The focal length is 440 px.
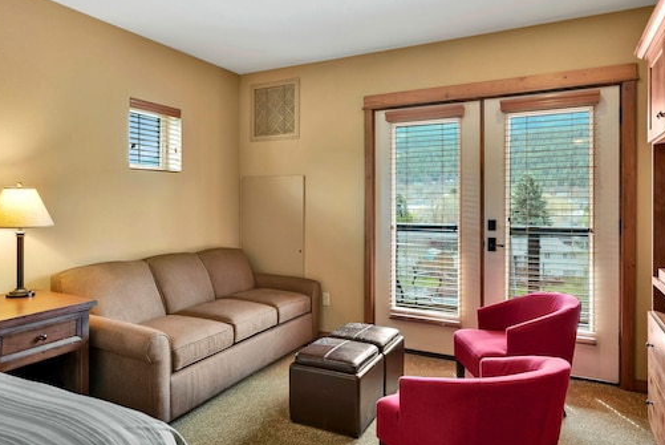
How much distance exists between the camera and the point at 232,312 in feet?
10.9

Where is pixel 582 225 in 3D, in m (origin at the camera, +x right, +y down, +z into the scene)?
(1.84, 0.01, 3.40)

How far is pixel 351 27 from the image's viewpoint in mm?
3423

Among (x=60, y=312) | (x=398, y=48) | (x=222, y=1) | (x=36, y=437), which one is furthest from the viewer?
(x=398, y=48)

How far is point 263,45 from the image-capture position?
12.4 feet

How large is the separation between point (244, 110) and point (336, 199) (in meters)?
1.45

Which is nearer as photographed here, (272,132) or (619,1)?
(619,1)

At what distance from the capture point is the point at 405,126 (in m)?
3.95

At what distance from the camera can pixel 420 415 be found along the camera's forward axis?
1823mm

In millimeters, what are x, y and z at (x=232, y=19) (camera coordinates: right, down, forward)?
(-748, -1523, 3193)

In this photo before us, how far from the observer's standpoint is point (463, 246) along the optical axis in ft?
12.3

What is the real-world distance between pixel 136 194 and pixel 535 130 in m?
3.22

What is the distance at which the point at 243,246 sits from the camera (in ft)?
15.5

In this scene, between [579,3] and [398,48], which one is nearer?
[579,3]

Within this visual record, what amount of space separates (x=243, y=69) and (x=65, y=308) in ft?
9.86

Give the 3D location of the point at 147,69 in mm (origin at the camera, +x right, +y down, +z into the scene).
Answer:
(-1567, -1295, 3580)

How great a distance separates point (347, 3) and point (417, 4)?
490 mm

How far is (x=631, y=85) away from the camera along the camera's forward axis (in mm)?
3214

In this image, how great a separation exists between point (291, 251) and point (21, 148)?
98.4 inches

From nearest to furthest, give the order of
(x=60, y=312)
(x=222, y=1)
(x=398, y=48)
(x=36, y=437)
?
(x=36, y=437), (x=60, y=312), (x=222, y=1), (x=398, y=48)

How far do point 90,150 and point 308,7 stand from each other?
75.6 inches

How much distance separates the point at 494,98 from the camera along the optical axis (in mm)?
3610
